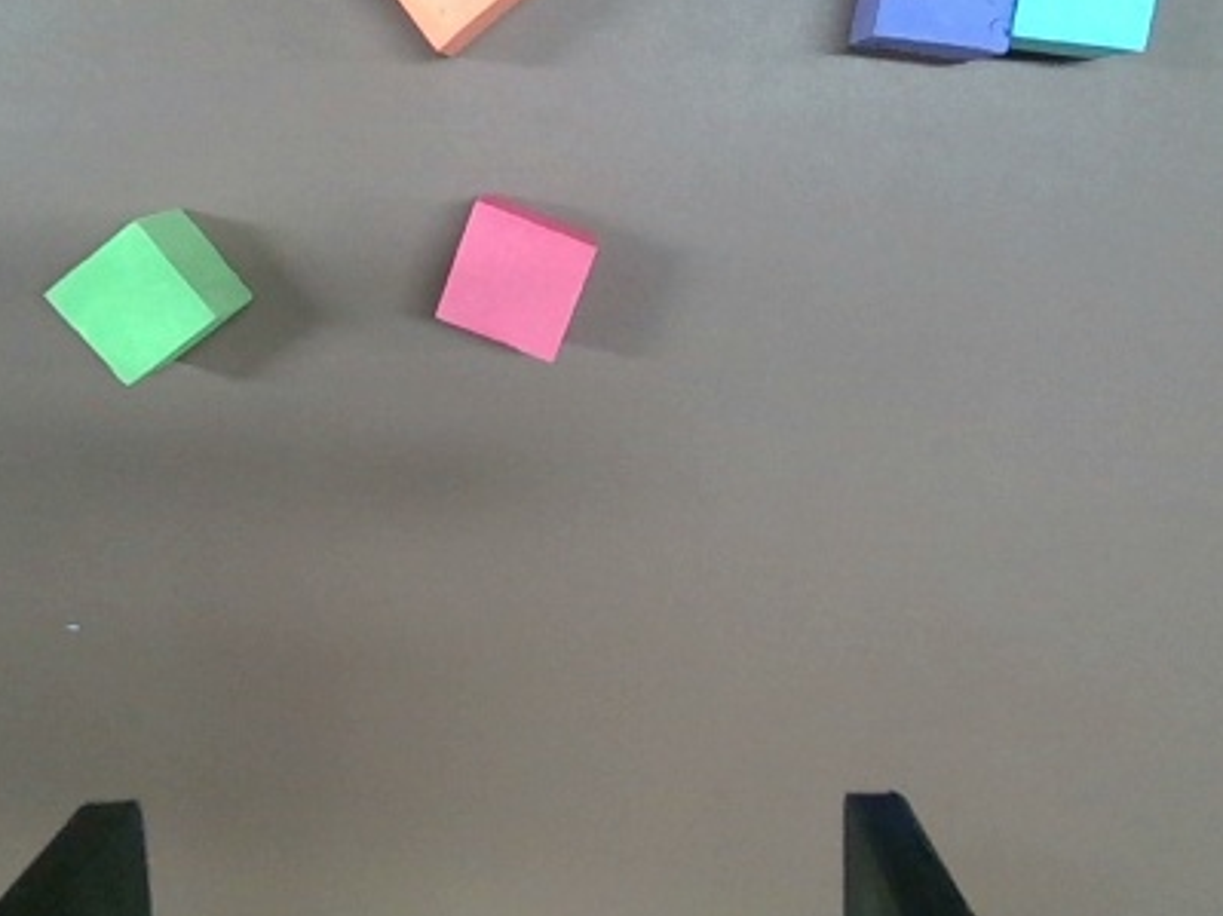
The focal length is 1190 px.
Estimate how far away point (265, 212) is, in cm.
61.3
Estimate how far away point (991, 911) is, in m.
0.685
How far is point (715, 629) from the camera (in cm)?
65.3
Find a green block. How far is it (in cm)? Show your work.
Position in the image: (151, 292)
Edge pixels: (90, 343), (209, 246)
Size in the image = √((209 − 90)² + (343 − 246)²) = 154 px
Physical size ≈ 7.4 cm
Distance from the camera = focal length × physical size ÷ size in the image = 1190 × 7.4 ÷ 154 = 57.2 cm
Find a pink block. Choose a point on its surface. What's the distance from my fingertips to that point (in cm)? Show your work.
Where the fingertips would meet: at (499, 813), depth ≈ 16.4 cm
Pink block: at (519, 271), depth ≈ 56.2 cm
Forward = object depth − fingertip depth = 56.2 − 16.4 = 39.8 cm
Right of the fingertips ≈ -1.7 cm
Down from the fingertips ≈ -11.2 cm
Straight-line distance = √(forward² + right² + down²) = √(39.8² + (-1.7)² + (-11.2)²) = 41.4 cm
